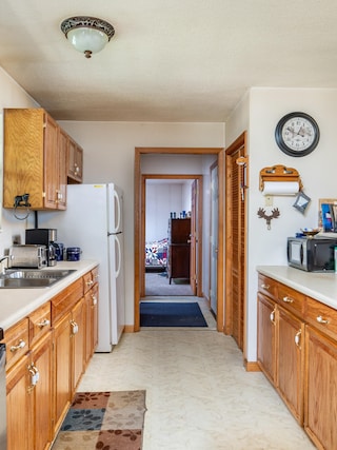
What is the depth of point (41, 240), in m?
3.125
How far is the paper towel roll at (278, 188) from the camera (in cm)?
303.1
